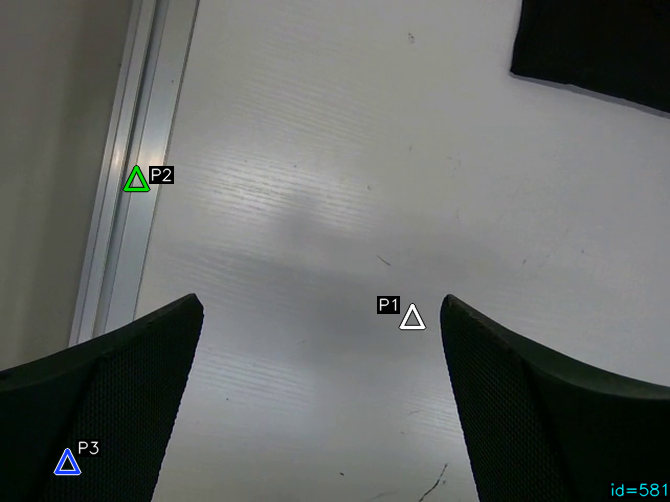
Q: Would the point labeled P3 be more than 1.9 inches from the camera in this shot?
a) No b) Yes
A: b
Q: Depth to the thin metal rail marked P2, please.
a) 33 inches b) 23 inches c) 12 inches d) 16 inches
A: c
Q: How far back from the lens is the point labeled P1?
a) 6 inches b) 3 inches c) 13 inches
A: c
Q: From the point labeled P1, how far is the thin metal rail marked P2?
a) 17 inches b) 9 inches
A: b
